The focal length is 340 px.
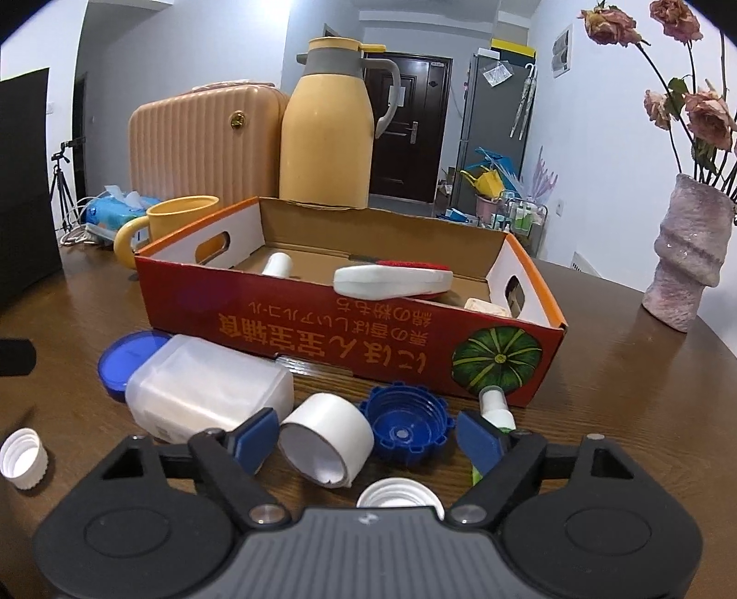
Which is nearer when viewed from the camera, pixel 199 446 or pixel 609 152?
pixel 199 446

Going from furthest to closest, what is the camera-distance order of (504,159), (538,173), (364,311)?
(504,159) → (538,173) → (364,311)

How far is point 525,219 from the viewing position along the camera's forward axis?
1.677 meters

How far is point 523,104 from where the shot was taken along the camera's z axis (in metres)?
2.162

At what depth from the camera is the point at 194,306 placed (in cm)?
23.7

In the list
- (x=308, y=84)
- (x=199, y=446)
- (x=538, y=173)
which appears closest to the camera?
(x=199, y=446)

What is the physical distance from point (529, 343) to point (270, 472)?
0.170 m

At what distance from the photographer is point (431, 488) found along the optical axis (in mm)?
172

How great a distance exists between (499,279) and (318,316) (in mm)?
233

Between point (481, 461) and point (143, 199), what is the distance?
55.8 centimetres

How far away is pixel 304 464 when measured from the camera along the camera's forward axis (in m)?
0.170

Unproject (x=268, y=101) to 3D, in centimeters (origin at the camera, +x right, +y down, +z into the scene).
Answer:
(-14.7, -33.6, 39.8)

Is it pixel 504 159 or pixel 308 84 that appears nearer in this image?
pixel 308 84

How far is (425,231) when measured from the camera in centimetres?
39.6

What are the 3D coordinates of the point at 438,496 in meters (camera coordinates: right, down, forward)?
(0.037, 0.087, 0.168)

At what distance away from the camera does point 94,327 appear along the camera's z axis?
0.843 ft

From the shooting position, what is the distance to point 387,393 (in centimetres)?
20.5

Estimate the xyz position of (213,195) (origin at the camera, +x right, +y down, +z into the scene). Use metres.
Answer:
(-0.247, -0.218, 0.470)

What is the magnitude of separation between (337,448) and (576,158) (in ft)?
5.979

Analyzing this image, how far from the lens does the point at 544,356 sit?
20.2cm

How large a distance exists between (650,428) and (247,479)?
31.1cm

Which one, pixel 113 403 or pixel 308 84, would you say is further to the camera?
pixel 308 84
